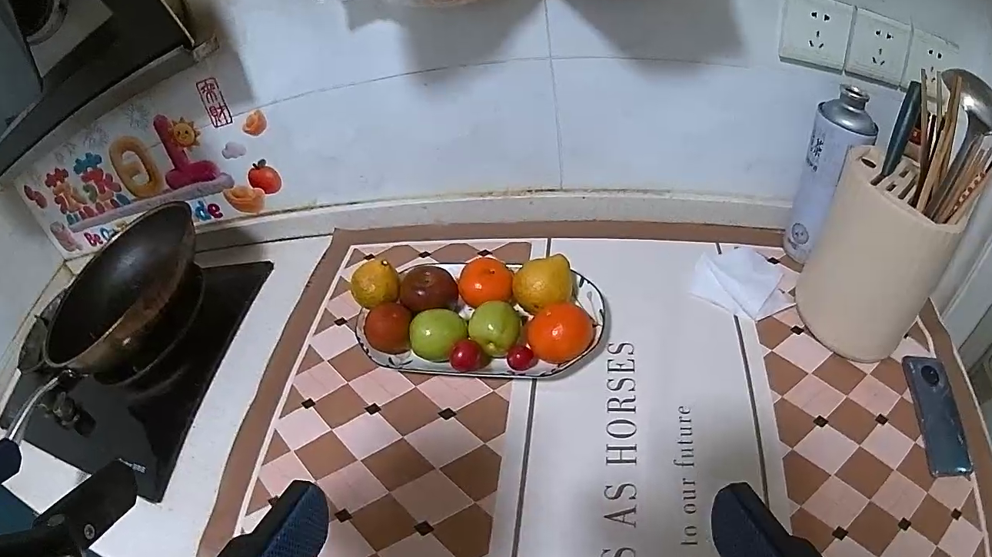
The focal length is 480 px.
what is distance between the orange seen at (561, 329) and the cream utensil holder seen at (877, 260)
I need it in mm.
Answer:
325 millimeters
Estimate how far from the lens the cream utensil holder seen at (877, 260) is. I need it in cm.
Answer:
35.4 centimeters
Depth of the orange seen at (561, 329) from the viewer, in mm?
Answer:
449 millimeters
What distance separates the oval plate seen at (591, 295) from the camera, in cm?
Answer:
51.3 centimeters
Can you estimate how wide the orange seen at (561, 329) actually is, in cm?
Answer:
6.4 centimeters
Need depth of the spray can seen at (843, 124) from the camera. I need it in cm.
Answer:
38.6 centimeters
